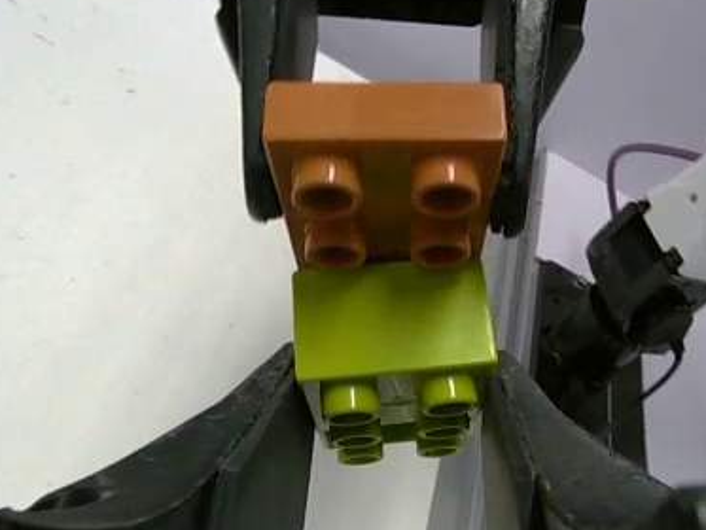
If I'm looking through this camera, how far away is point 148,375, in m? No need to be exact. 0.42 m
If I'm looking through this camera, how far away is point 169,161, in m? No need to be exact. 0.54 m
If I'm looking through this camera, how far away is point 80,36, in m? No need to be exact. 0.58 m
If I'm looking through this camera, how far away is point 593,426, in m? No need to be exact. 0.54 m
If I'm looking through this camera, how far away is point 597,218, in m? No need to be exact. 0.76 m
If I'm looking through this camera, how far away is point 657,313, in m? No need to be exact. 0.48 m
